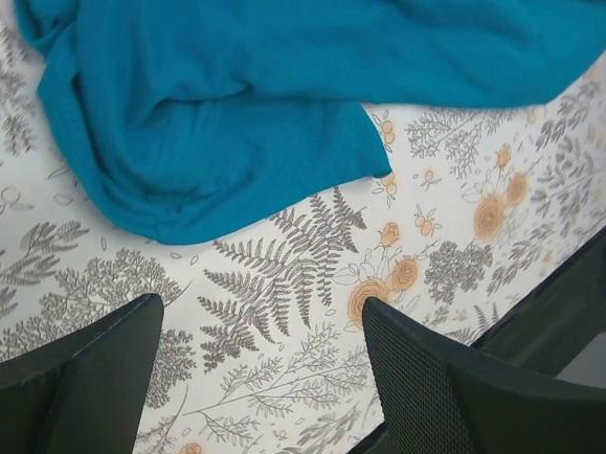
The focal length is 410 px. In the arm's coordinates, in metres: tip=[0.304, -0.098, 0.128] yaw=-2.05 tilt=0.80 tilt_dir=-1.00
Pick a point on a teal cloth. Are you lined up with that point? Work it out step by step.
Teal cloth: at (202, 114)
Spot straight below the gripper: (176, 250)
Gap right in the picture ≈ 0.012 m
Gap up in the picture ≈ 0.077 m
Picture right, in the arm's axes = (cos(yaw), sin(yaw)) = (cos(-2.05), sin(-2.05)) = (-0.461, -0.887)
Picture up, in the arm's axes = (-sin(yaw), cos(yaw)) = (0.887, -0.461)
Move = gap right × picture right + gap up × picture up = 0.012 × (-0.461, -0.887) + 0.077 × (0.887, -0.461) = (0.063, -0.046) m
New position = tip + move = (0.304, -0.098) + (0.063, -0.046) = (0.367, -0.144) m
Length of the move = √(0.063² + (-0.046)²) = 0.078 m
Lined up (within 0.02 m)? 0.078 ≥ 0.02, so no
